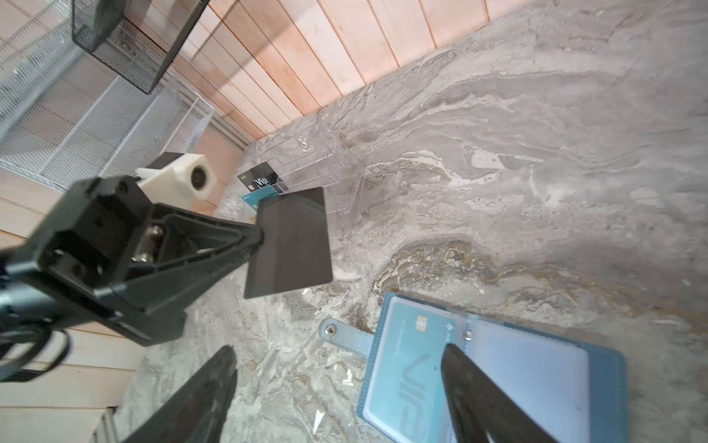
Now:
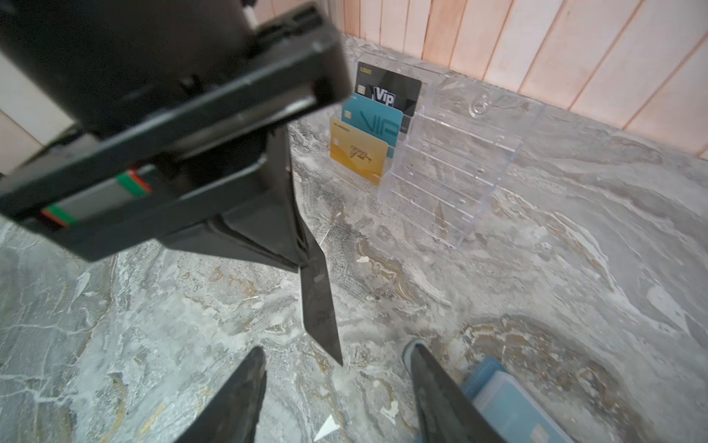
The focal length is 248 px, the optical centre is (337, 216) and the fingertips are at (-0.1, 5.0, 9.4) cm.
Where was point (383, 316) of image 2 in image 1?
[327, 318]
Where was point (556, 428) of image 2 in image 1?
[431, 309]
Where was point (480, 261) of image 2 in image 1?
[369, 230]
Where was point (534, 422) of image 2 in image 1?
[416, 316]
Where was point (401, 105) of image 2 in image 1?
[271, 179]
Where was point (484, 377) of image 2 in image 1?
[386, 310]
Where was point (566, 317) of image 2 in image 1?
[428, 224]
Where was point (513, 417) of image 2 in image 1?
[403, 323]
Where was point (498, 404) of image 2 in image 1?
[392, 322]
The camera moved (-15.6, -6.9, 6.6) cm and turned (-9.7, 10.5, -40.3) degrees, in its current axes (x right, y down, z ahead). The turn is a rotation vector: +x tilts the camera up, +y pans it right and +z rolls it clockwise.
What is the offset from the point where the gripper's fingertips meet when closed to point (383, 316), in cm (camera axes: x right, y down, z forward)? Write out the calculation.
Same point in image 1: (327, 318)
Lens distortion: small
With the camera's turn undone = (327, 318) rotated by (9.7, -10.5, 40.3) degrees = (235, 233)
Parallax in x = 235 - 383 = -148 px
Pixels from centre = 235 - 337 = -102 px
Depth = (focal length * move right - pixels from centre * move ahead) / parallax = (248 * (-15.6) - (-102) * 6.6) / (-148) = (-3868.8 - (-673.2)) / (-148) = -3195.6 / (-148) = 21.6 cm
Right of the camera ≈ 4.1 cm
Down from the camera ≈ 8.2 cm
From the fingertips = (right, down, depth) - fingertips = (4.1, 8.2, 21.6) - (-0.1, 5.0, 9.4) = (4.2, 3.2, 12.2) cm
Would closing now pinch that exact spot? no
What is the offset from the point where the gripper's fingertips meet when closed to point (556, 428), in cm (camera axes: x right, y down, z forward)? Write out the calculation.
Same point in image 1: (431, 309)
Lens distortion: small
With the camera's turn undone = (431, 309) rotated by (9.7, -10.5, 40.3) degrees = (321, 285)
Parallax in x = 321 - 556 = -235 px
Pixels from centre = 321 - 337 = -16 px
Depth = (focal length * move right - pixels from centre * move ahead) / parallax = (248 * (-15.6) - (-16) * 6.6) / (-235) = (-3868.8 - (-105.6)) / (-235) = -3763.2 / (-235) = 16.0 cm
Right of the camera ≈ 14.3 cm
Down from the camera ≈ 12.8 cm
From the fingertips = (right, down, depth) - fingertips = (14.3, 12.8, 16.0) - (-0.1, 5.0, 9.4) = (14.4, 7.8, 6.6) cm
Would closing now pinch that exact spot? no
